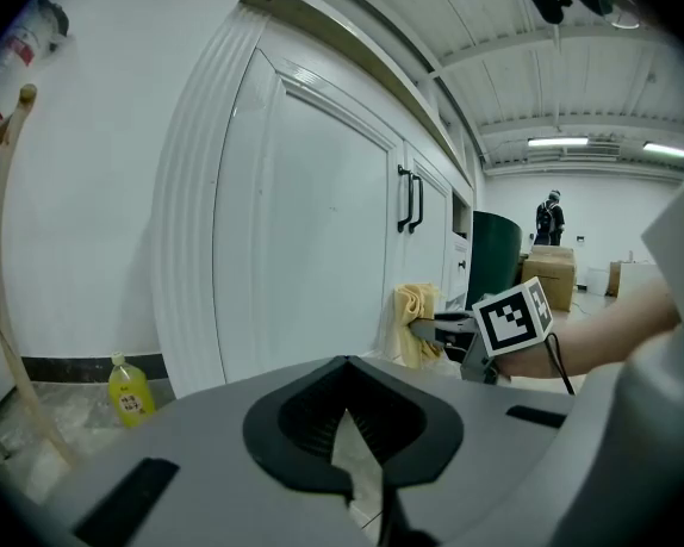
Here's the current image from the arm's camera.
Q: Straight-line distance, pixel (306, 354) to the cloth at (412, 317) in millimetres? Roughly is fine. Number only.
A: 172
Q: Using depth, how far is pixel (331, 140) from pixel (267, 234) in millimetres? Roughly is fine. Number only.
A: 148
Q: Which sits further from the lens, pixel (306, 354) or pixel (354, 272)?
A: pixel (354, 272)
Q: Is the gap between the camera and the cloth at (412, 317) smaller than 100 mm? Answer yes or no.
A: no
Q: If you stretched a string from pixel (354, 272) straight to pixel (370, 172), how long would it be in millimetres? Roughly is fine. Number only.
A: 153
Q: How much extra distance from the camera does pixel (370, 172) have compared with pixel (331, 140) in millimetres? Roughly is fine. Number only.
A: 51
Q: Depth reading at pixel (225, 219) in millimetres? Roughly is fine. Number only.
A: 133
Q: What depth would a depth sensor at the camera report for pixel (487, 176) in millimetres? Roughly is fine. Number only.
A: 3660
